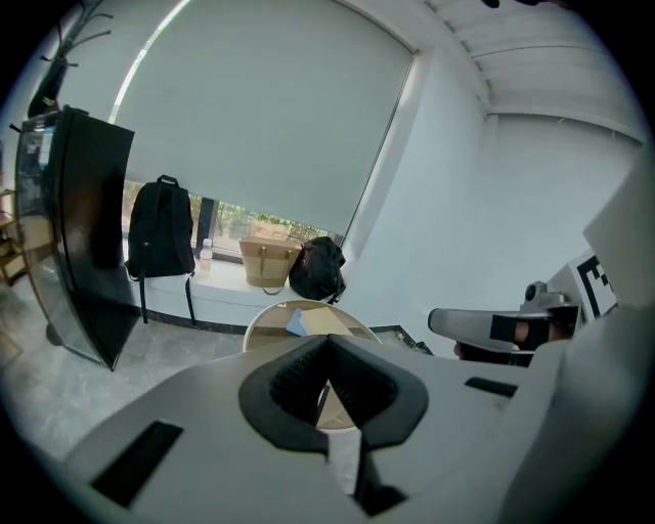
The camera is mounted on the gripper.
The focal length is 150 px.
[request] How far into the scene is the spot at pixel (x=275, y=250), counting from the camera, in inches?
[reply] 33.6
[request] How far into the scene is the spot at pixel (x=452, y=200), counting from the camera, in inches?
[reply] 43.9
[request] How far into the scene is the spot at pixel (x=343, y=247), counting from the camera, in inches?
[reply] 46.6
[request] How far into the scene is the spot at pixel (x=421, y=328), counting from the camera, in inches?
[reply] 58.0
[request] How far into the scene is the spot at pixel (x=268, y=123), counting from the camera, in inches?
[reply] 26.9
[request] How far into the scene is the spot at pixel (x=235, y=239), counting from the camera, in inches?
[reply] 42.0
